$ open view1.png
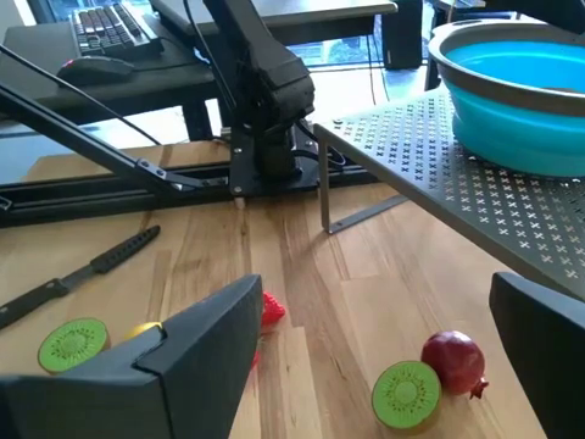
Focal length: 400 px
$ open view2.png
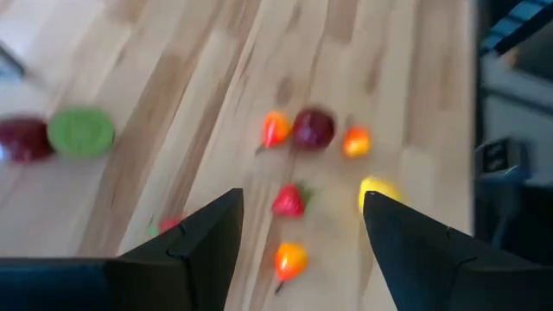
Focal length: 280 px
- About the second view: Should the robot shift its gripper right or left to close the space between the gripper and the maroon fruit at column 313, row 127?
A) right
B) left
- A) right
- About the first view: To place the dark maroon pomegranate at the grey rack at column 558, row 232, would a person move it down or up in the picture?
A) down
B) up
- B) up
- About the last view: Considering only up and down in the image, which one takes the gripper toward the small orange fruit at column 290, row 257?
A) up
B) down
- B) down
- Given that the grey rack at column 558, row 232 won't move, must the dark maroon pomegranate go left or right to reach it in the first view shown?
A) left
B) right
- B) right
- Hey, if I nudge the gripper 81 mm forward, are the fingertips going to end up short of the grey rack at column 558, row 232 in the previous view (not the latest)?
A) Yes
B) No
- A) Yes
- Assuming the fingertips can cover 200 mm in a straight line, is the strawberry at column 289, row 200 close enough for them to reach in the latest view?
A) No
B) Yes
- B) Yes
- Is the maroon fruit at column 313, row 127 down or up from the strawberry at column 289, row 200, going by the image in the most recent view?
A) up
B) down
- A) up
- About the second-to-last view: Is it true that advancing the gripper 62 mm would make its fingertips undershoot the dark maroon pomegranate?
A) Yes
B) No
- A) Yes
